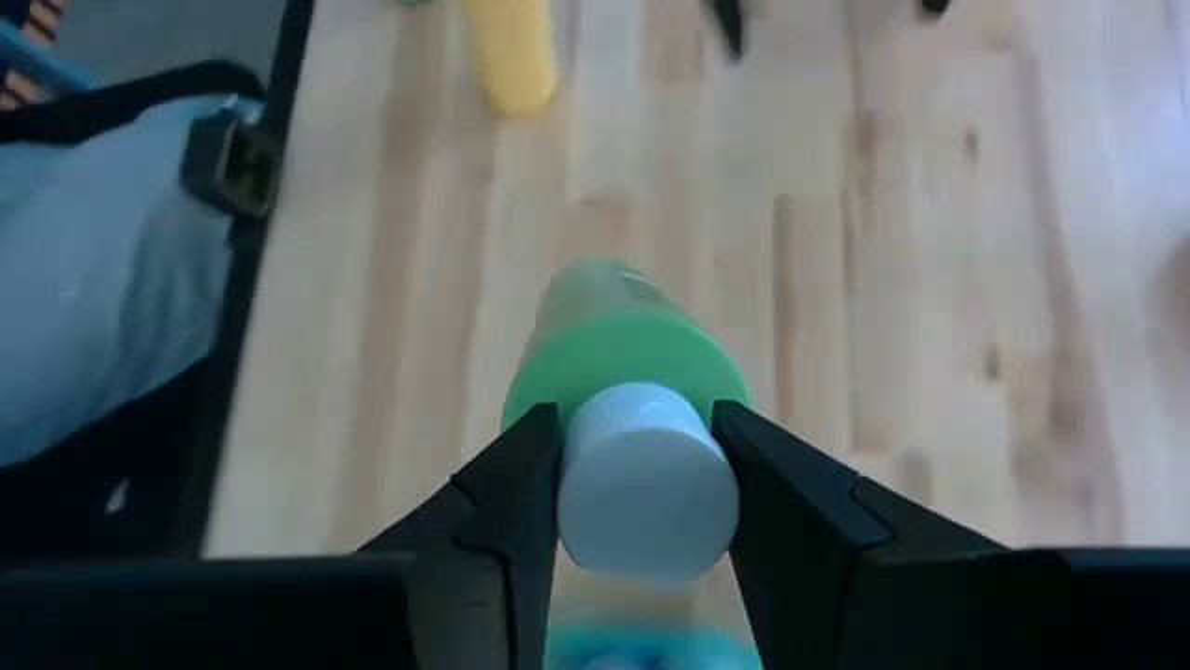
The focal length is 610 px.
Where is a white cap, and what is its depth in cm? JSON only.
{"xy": [646, 492], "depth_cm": 8.9}
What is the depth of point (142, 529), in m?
0.568
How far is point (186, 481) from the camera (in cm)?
34.7
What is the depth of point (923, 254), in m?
0.368
